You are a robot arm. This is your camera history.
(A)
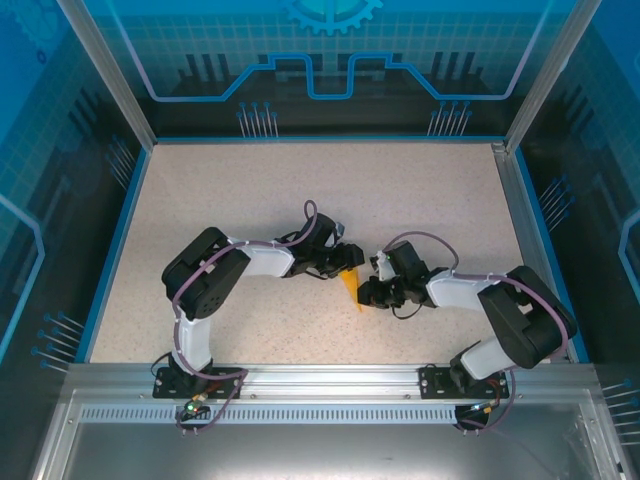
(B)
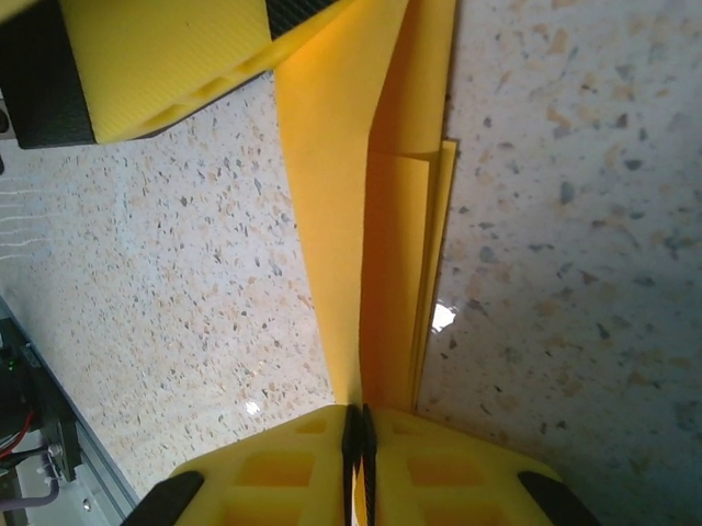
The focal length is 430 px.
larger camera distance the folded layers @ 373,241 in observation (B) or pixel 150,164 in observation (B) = pixel 150,164 in observation (B)
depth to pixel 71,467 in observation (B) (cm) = 33.7
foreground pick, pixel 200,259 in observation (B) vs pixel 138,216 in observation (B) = pixel 200,259 in observation (B)
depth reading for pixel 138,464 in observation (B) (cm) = 23.5
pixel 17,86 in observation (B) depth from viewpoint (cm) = 7.8
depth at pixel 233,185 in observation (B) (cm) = 12.0
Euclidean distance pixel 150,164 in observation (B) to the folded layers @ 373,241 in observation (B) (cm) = 10.8
